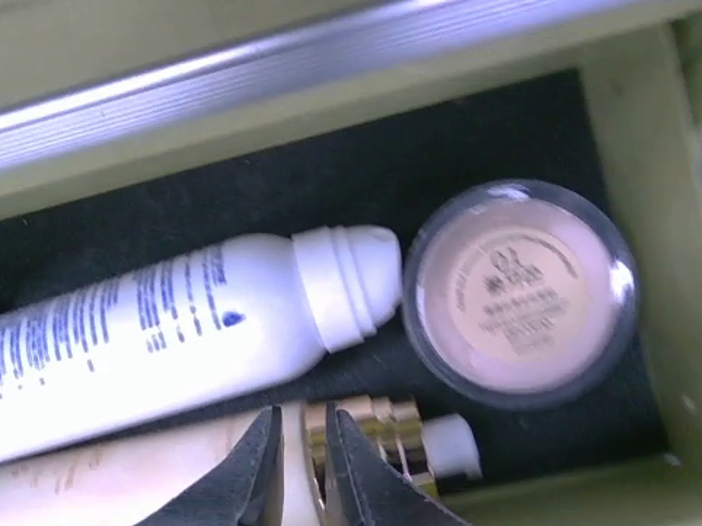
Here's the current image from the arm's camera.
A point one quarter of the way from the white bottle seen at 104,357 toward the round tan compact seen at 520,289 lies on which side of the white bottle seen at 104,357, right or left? Right.
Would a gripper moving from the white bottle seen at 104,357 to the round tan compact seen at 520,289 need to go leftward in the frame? No.
